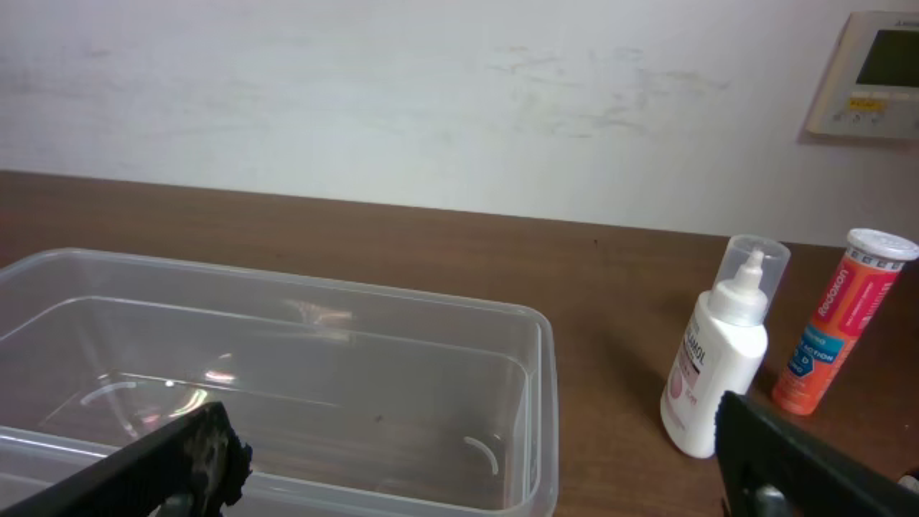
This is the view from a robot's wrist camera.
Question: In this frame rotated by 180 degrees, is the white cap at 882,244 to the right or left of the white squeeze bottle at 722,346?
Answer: Left

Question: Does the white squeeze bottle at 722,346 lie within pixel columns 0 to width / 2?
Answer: No

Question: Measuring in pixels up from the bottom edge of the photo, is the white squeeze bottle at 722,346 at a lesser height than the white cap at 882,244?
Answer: Yes

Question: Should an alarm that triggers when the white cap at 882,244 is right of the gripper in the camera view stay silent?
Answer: No

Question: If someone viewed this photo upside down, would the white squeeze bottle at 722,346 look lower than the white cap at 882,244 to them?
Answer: No

